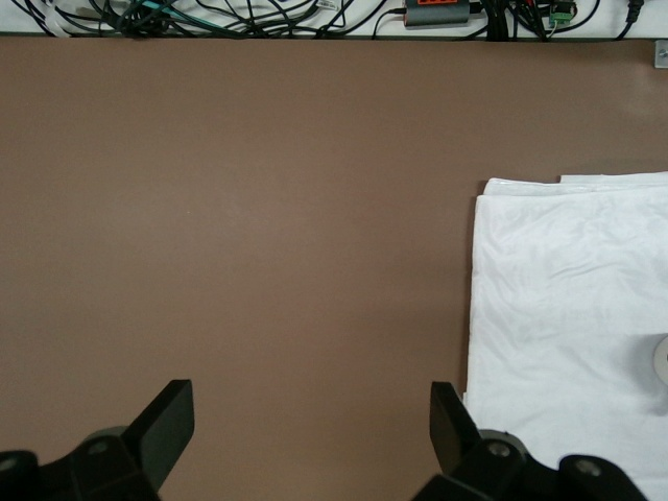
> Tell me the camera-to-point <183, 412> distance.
It's 14.3 cm away.
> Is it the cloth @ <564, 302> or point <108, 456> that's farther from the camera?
The cloth @ <564, 302> is deeper.
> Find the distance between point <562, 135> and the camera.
Depth: 61.4 cm.
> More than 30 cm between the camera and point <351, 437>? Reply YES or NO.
YES
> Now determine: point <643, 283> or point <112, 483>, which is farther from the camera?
Looks like point <643, 283>.
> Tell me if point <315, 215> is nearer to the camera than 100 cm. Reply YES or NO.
YES
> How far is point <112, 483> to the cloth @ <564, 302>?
My estimate is 66.1 cm.
